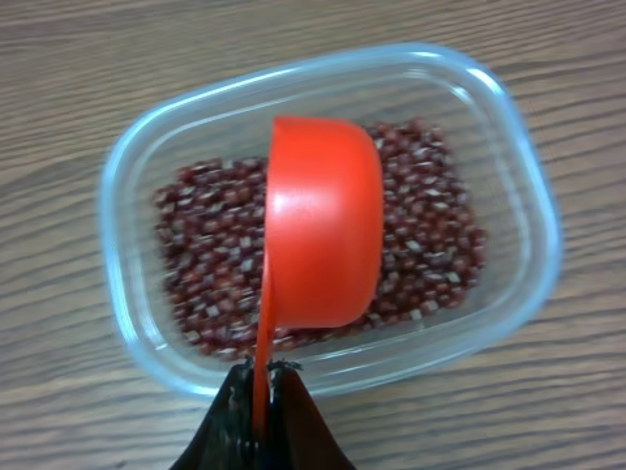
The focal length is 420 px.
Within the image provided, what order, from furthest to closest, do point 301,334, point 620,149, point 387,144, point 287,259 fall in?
1. point 620,149
2. point 387,144
3. point 301,334
4. point 287,259

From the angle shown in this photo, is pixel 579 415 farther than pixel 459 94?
Yes

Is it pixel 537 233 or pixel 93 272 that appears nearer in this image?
pixel 537 233

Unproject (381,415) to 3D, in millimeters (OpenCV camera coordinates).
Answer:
(32, 86, 206)

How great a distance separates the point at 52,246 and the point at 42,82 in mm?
103

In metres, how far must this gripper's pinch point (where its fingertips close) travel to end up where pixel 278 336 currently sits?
0.082

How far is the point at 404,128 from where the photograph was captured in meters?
0.198

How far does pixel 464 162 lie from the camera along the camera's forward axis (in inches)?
7.40

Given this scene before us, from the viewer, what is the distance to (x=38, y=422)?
0.200 meters

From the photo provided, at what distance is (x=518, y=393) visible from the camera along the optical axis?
0.210 meters

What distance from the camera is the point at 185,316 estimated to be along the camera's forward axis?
0.171 metres

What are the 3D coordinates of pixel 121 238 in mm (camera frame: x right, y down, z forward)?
(-70, 1, 148)

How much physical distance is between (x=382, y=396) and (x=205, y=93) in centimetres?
15.9

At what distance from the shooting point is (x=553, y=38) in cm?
25.2

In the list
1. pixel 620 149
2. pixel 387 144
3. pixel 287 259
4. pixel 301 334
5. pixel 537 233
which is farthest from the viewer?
pixel 620 149

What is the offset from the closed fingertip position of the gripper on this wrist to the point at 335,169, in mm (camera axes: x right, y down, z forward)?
(14, -50, 5)

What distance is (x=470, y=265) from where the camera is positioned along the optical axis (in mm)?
182

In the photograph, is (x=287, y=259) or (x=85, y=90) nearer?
(x=287, y=259)

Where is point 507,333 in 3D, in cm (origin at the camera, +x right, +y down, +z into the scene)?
(6.4, 3.3, 14.6)

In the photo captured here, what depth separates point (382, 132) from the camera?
0.650 ft

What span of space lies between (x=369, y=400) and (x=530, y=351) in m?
0.081

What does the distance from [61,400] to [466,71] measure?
0.777 ft

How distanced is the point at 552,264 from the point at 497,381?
0.287 feet

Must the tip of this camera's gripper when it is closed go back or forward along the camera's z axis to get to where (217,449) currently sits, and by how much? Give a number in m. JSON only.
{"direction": "back", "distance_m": 0.037}

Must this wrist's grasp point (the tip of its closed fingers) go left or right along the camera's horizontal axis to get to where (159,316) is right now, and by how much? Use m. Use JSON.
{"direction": "left", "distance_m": 0.049}

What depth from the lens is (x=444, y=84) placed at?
6.68 inches
